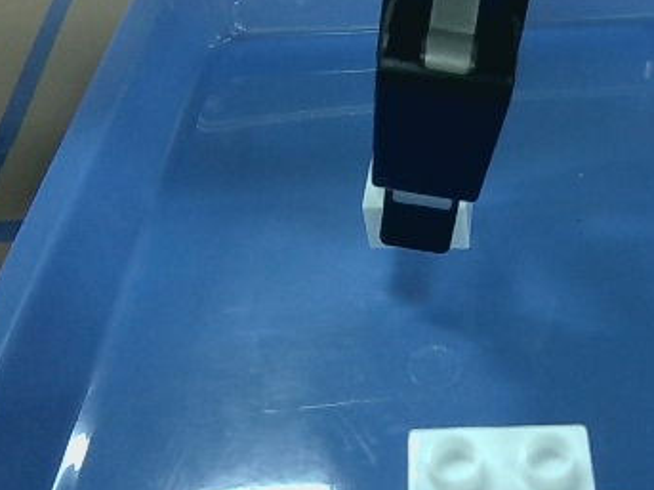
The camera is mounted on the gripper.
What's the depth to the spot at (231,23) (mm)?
Estimated at 395 mm.
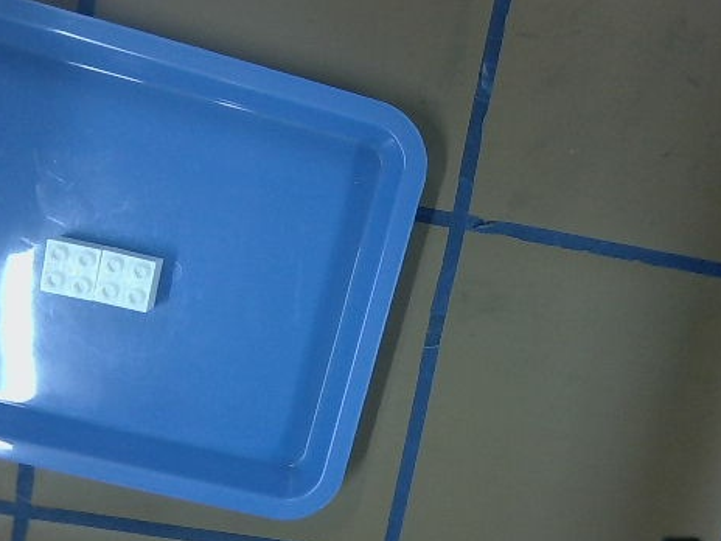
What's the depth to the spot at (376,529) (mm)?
Estimated at 490 mm.
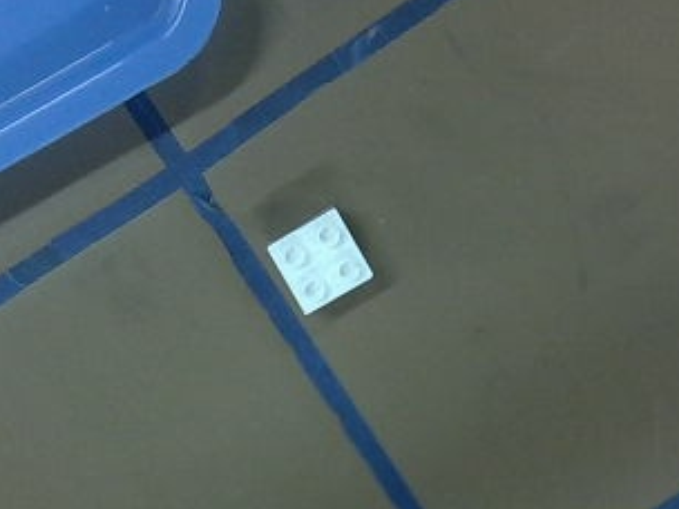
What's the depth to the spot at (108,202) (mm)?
Estimated at 429 mm.
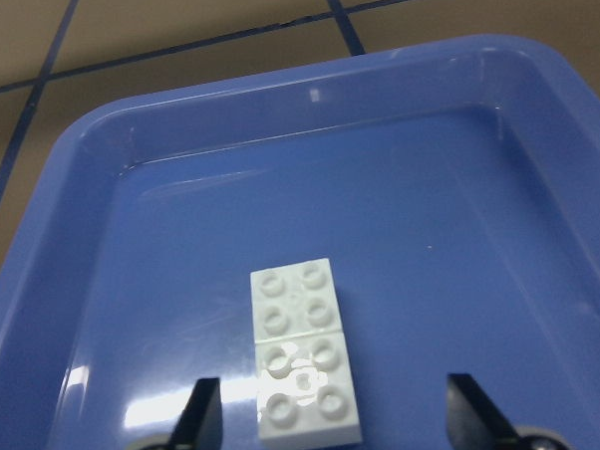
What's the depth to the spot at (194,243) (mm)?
Estimated at 228 mm.
